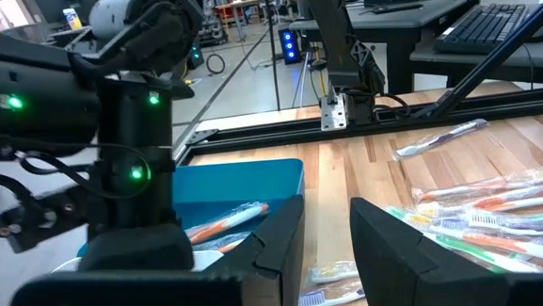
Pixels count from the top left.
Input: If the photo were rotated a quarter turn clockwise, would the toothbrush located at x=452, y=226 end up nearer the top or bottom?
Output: bottom
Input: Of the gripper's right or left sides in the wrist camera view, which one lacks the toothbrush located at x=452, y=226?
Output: left
